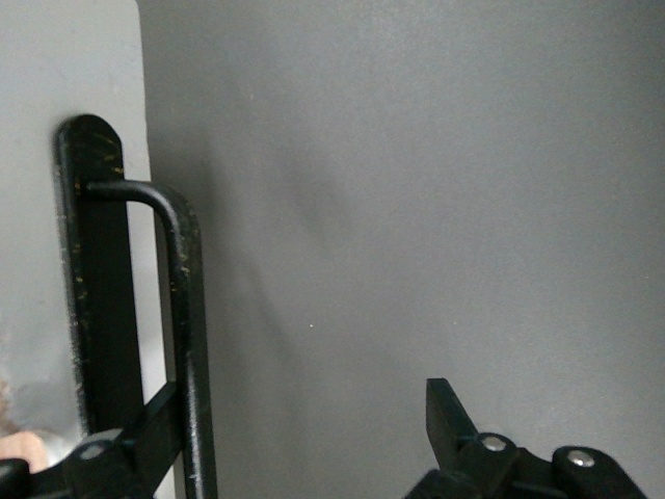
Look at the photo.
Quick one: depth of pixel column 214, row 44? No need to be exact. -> 270 millimeters
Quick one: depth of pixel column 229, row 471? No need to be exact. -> 312 millimeters
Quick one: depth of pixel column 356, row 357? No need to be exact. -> 289 millimeters
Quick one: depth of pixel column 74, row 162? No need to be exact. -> 132 millimeters
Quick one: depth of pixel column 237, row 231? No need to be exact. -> 285 millimeters
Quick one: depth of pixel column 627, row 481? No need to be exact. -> 91 millimeters
